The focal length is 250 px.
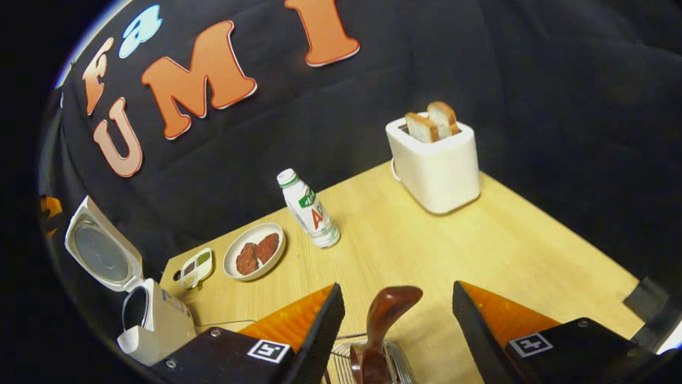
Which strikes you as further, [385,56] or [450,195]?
[385,56]

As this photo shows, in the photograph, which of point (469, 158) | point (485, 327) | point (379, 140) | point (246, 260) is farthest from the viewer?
point (379, 140)

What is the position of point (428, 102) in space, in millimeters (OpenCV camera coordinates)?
(271, -328, 690)

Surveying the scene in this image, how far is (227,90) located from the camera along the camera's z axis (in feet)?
1.971

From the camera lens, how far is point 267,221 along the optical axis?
0.718 meters

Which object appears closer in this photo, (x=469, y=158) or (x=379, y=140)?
(x=469, y=158)

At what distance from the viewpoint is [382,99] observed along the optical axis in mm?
685

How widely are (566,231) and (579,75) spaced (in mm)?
491

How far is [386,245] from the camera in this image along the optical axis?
0.432m

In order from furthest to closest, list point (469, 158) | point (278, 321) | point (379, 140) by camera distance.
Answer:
point (379, 140) > point (469, 158) > point (278, 321)

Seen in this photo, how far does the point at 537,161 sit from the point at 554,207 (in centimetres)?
20.6

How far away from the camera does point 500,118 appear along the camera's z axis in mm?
715

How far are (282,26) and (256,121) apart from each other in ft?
1.079

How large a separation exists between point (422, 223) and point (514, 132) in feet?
1.950

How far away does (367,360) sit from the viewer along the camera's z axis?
0.170m

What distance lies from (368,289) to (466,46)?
833mm

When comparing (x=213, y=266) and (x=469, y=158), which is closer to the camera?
(x=469, y=158)

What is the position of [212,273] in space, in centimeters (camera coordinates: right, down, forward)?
(-39.0, 26.8, 60.6)

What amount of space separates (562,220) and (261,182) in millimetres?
1071

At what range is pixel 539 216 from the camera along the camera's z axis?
0.993 feet

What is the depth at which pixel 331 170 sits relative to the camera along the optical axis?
78.6cm

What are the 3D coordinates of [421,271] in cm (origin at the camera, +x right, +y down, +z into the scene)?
(12.1, 14.4, 34.5)

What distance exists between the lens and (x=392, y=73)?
64.0 centimetres
